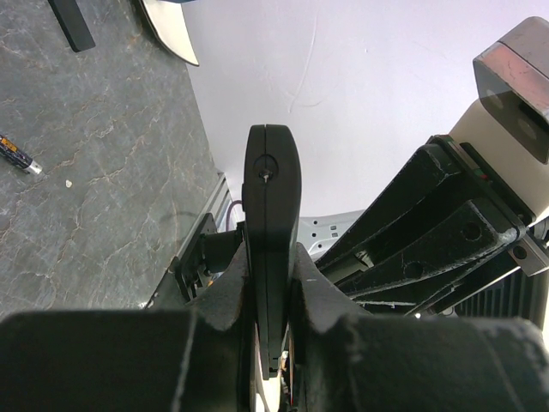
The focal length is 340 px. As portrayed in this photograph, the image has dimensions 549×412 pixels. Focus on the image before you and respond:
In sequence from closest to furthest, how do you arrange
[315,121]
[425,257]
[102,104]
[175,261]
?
[425,257]
[102,104]
[175,261]
[315,121]

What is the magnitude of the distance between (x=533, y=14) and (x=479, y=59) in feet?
2.492

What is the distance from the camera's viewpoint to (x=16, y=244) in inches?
8.52

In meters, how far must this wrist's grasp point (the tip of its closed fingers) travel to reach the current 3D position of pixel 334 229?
0.351

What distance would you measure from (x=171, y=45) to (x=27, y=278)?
456 mm

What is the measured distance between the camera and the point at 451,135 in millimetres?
175

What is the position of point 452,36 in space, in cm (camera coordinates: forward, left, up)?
(68.2, -35.4, 34.9)

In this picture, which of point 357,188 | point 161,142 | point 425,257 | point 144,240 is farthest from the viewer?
point 357,188

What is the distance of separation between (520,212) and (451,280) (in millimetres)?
44

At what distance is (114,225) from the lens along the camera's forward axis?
328 mm

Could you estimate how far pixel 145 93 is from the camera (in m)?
0.453

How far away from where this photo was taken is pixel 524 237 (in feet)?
0.478

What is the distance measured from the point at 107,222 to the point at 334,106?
22.19 inches

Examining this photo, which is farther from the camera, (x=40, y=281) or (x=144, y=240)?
(x=144, y=240)

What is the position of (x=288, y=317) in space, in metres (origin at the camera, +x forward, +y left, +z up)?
(0.113, -0.003, -0.037)

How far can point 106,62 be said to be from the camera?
0.368 meters

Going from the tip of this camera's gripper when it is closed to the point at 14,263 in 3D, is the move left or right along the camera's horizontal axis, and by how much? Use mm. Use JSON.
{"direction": "left", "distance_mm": 167}

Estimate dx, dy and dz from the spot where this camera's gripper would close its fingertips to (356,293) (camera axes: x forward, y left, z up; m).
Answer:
(0.024, -0.042, -0.025)

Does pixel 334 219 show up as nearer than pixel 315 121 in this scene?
Yes

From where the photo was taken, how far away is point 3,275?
7.99 inches

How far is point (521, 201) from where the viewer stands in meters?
0.148

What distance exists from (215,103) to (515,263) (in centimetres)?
67.9

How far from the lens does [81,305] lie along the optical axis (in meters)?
0.263

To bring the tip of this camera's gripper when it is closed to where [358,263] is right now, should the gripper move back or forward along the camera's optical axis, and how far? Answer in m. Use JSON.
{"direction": "forward", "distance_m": 0.045}

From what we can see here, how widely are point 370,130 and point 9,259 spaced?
70.0cm

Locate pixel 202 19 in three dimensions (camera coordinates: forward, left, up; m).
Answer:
(0.670, 0.155, 0.376)
